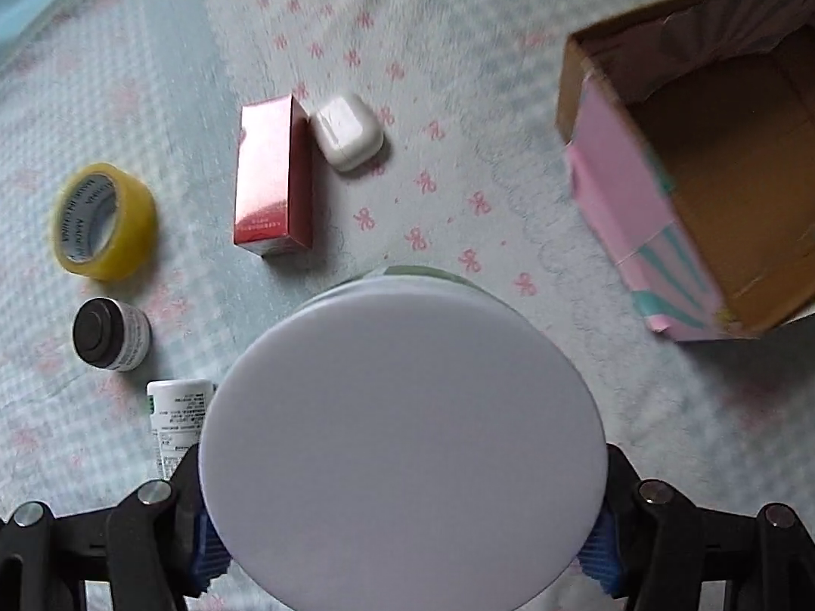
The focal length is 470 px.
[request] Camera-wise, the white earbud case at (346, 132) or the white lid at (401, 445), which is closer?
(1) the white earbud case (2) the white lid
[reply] 2
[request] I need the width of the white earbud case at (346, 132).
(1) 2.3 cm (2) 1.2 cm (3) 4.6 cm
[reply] 3
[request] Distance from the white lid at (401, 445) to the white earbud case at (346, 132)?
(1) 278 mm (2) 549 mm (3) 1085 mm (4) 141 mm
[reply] 1
